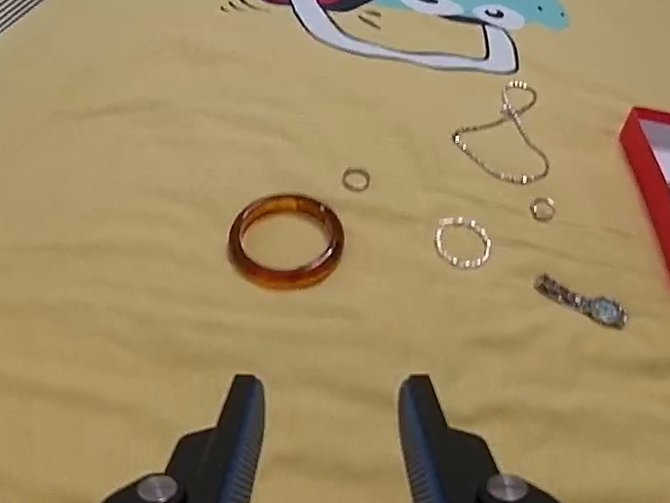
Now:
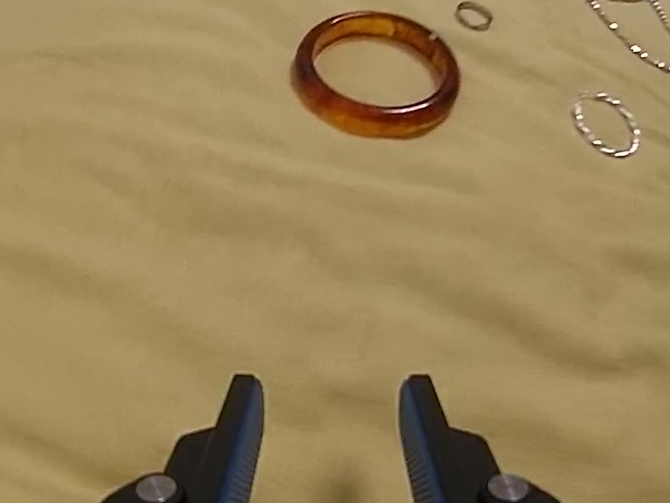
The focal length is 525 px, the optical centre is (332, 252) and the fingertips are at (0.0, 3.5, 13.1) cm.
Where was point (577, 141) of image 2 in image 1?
[438, 263]
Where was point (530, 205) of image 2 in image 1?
[400, 319]
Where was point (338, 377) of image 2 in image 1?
[278, 448]
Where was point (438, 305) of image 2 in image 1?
[338, 397]
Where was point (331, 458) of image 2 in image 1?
[286, 497]
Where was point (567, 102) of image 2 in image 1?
[431, 233]
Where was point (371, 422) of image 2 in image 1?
[309, 474]
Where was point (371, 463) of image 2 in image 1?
[318, 502]
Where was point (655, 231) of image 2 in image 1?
[505, 316]
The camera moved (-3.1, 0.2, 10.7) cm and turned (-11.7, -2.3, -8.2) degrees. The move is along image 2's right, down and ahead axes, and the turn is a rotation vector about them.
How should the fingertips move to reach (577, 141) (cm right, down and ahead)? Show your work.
Match in image 1: (438, 263)
Lens distortion: too large to triangulate
Depth by eye ~ 23.1 cm
Right of the camera ~ 11.9 cm
Down from the camera ~ -5.4 cm
From the fingertips = (right, down, depth) - fingertips = (11.9, -5.4, 23.1) - (0.0, 3.5, 13.1) = (11.9, -8.9, 10.0) cm
Between the fingers? no
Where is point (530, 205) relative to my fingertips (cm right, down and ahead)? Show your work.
Match in image 1: (400, 319)
Lens distortion: too large to triangulate
Depth by eye ~ 21.0 cm
Right of the camera ~ 8.4 cm
Down from the camera ~ -2.0 cm
From the fingertips = (right, down, depth) - fingertips = (8.4, -2.0, 21.0) - (0.0, 3.5, 13.1) = (8.4, -5.5, 7.9) cm
Between the fingers? no
